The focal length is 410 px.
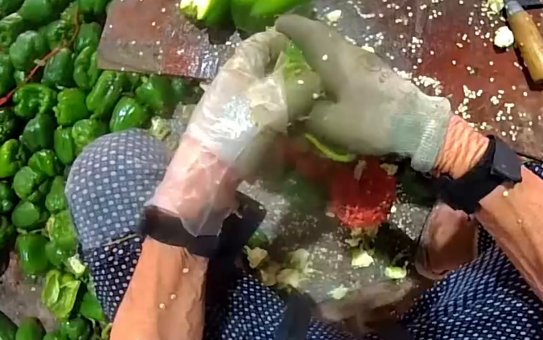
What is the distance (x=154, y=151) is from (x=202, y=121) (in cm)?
8.6

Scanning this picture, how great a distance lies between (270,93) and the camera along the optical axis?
25.9cm

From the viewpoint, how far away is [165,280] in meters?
0.277

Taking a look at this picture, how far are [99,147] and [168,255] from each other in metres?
0.115

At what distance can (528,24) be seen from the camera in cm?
36.8

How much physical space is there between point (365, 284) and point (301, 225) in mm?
154

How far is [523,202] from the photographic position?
8.95 inches

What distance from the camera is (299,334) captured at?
0.397m

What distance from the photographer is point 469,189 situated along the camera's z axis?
24.6cm

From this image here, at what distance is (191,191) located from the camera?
0.264 metres

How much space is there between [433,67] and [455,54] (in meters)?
0.033

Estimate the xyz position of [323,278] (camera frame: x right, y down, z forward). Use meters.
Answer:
(0.090, 0.190, 0.691)

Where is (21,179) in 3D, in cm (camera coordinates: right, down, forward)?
(-45.7, 0.1, 64.0)

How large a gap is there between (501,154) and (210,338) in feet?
0.964

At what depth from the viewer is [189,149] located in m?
0.269

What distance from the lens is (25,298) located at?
72.0 centimetres

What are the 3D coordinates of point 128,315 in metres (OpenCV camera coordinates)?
(-0.110, 0.104, 0.277)

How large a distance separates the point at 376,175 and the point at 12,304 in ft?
2.598
